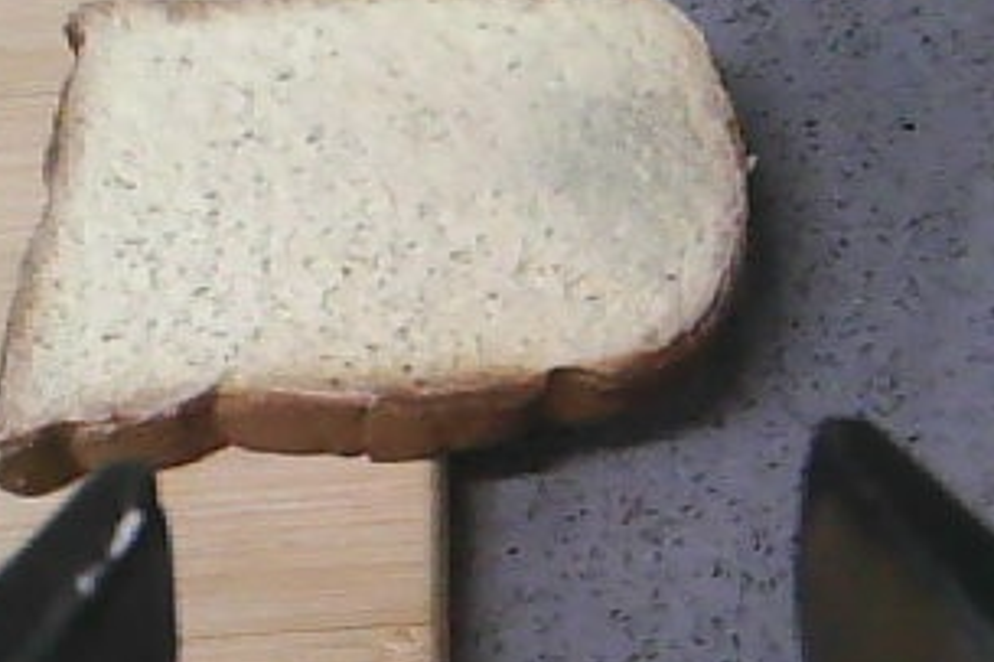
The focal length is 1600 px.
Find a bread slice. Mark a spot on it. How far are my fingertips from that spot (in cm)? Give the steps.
Where the fingertips would meet: pixel (506, 563), depth ≈ 11.7 cm
Bread slice: pixel (415, 216), depth ≈ 30.1 cm
Forward = object depth − fingertip depth = 30.1 − 11.7 = 18.4 cm
Right of the fingertips ≈ -1.2 cm
Down from the fingertips ≈ -1.4 cm
Distance = √(forward² + right² + down²) = √(18.4² + (-1.2)² + (-1.4)²) = 18.5 cm
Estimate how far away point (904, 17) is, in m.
0.368
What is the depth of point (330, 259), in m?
0.297
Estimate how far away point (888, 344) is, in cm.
31.1
